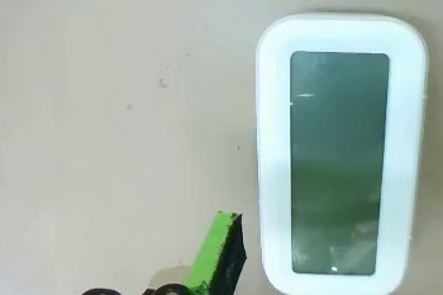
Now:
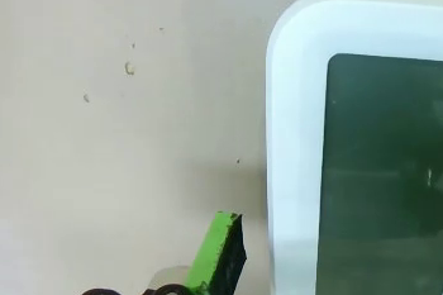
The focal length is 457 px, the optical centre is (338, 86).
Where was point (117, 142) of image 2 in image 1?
[150, 137]
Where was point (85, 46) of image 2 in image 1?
[131, 67]
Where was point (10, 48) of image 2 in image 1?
[72, 71]
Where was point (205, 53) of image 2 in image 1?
[216, 69]
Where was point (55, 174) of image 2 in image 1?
[99, 167]
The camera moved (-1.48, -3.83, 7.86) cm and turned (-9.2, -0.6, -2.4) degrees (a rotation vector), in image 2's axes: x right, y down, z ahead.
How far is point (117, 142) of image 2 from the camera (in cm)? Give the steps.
Same point in image 1: (150, 137)
Lens distortion: too large to triangulate
Depth by eye: about 17.5 cm
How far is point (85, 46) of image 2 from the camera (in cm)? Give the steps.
Same point in image 1: (131, 67)
Lens distortion: too large to triangulate
Depth by eye: about 16.0 cm
